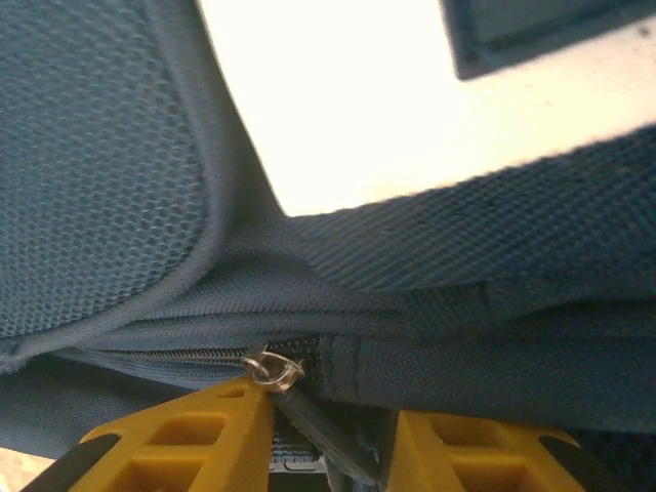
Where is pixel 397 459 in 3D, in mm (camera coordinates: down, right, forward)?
(39, 13, 72)

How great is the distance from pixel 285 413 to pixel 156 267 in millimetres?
38

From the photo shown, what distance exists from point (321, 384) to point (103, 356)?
2.37 inches

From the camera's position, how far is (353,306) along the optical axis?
0.234 feet

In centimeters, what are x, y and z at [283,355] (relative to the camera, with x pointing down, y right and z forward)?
(2.2, -0.8, 8.0)

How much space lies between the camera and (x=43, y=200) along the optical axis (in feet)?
0.21

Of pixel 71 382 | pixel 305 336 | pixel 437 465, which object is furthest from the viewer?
pixel 71 382

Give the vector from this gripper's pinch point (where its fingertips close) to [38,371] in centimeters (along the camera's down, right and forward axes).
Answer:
(0.4, -8.5, 2.3)

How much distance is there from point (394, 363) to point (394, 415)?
1.4 cm

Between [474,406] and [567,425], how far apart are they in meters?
0.01

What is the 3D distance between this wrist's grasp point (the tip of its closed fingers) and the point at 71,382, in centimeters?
7.6

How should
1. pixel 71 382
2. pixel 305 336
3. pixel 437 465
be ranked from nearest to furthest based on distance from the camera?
pixel 437 465 → pixel 305 336 → pixel 71 382

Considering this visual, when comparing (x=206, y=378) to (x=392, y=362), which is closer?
(x=392, y=362)

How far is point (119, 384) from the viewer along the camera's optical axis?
0.360 ft

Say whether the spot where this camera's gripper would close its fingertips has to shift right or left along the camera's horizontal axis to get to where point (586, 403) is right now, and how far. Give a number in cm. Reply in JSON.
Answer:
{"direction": "right", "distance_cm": 3.8}

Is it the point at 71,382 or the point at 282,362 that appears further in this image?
the point at 71,382

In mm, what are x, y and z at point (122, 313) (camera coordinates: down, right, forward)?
(13, -38, 76)

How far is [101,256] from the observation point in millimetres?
69

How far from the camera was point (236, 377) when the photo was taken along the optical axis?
0.278 ft

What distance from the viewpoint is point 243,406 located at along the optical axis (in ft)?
0.24

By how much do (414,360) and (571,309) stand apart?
0.03 meters

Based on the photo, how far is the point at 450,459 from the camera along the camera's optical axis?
0.189ft

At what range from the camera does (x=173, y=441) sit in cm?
7.1

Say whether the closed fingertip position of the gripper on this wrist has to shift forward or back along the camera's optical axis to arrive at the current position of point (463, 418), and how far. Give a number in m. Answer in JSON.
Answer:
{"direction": "back", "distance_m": 0.023}

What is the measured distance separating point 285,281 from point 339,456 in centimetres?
4.0

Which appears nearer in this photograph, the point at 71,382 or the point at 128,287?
the point at 128,287

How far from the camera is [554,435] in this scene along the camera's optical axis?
0.207ft
